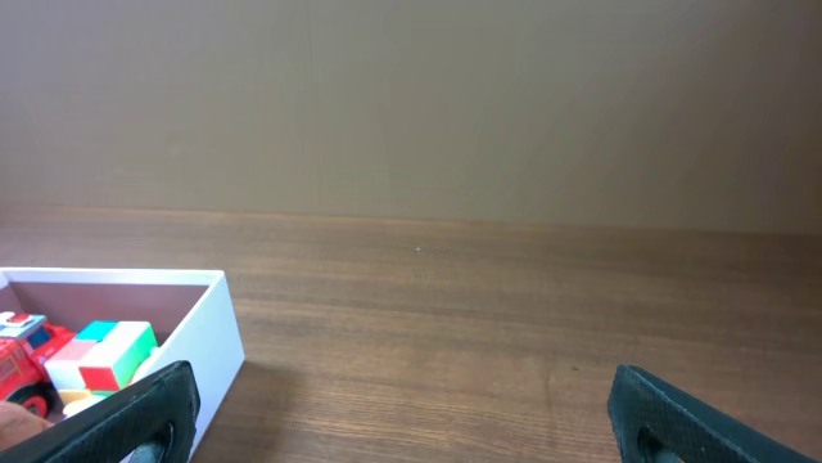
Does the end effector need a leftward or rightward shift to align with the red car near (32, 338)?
left
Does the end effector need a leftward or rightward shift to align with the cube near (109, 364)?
left
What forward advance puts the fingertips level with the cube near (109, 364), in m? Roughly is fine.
0.15
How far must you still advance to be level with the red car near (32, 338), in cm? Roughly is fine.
17
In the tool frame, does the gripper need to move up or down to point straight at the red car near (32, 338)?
down
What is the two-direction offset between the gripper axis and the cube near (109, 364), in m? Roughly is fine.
left: 0.21 and down: 0.14
